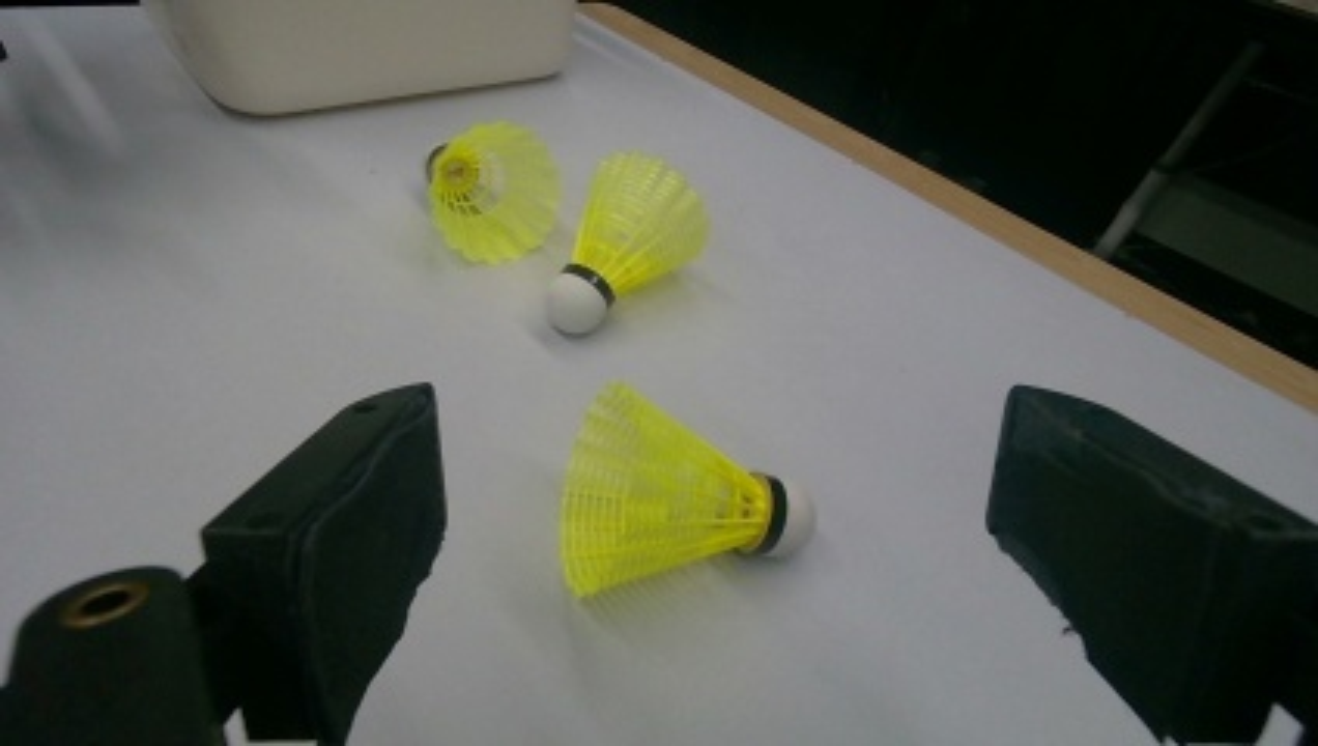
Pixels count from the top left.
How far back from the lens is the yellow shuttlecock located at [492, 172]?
31 centimetres.
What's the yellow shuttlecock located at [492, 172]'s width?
6 centimetres.
